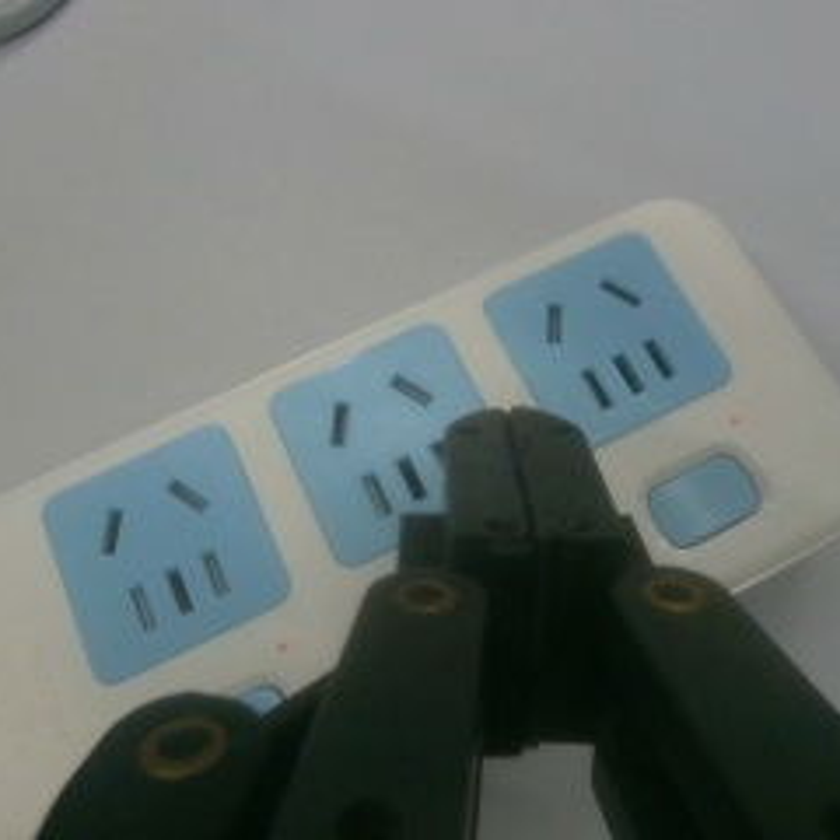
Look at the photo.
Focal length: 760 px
Can I get the width of the small blue switch at x=705, y=495? Round it.
1 centimeter
Determine the length of the small blue switch at x=705, y=495.
1) 2 centimeters 2) 4 centimeters
1) 2 centimeters
